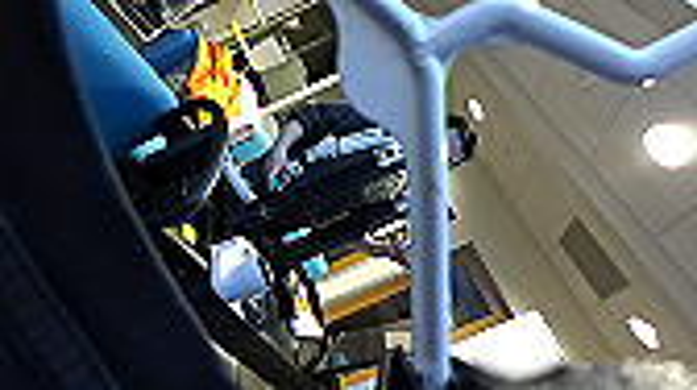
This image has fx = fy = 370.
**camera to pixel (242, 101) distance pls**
2.063 meters

